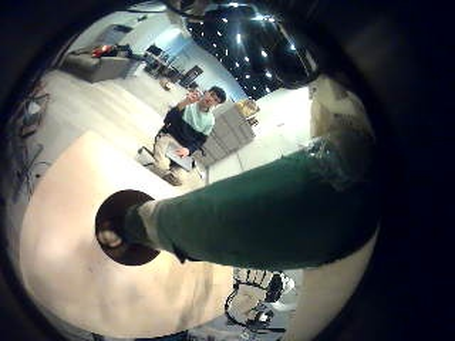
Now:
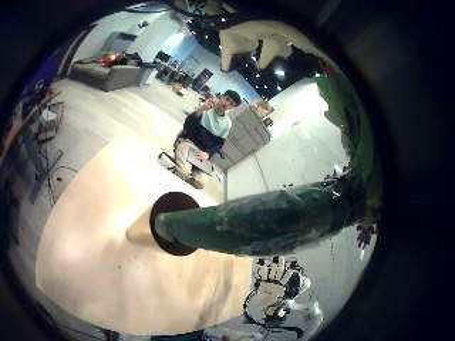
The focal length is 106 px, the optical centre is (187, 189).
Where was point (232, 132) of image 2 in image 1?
[216, 130]
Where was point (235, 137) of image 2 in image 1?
[218, 134]
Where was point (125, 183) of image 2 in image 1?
[96, 179]
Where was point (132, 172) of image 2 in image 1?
[104, 167]
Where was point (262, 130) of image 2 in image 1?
[246, 128]
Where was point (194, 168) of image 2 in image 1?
[172, 163]
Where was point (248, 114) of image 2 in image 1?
[233, 112]
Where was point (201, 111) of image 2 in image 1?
[183, 105]
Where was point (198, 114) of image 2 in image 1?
[180, 108]
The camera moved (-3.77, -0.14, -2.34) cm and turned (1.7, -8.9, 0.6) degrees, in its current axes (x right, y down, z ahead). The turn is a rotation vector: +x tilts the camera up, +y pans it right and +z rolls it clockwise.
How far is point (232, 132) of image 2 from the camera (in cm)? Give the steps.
Same point in image 1: (216, 130)
Lens distortion: too large to triangulate
Depth ≈ 180.2 cm
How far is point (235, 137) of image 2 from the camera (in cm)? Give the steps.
Same point in image 1: (218, 134)
Lens distortion: too large to triangulate
Depth ≈ 185.5 cm
